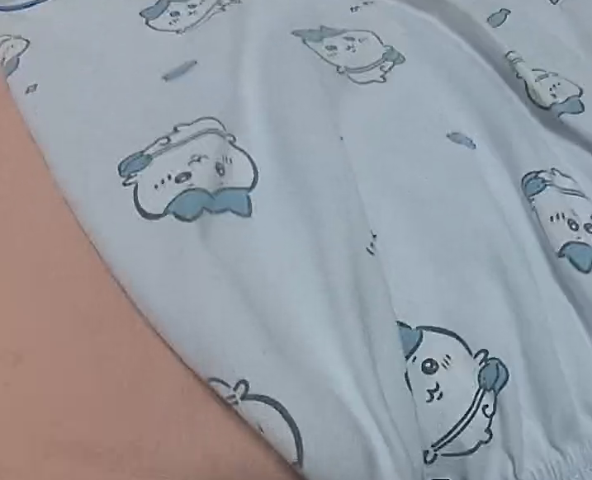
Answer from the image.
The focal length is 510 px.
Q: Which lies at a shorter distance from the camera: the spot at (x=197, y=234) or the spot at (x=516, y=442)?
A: spot at (x=516, y=442)
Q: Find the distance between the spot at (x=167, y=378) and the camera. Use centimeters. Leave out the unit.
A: 11.9
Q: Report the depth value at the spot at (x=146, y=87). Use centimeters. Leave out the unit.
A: 17.2
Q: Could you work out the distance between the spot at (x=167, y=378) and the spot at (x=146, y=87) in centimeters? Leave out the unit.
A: 10.5
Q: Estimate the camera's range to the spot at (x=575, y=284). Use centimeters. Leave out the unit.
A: 13.4
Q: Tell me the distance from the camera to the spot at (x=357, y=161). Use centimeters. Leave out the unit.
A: 15.5
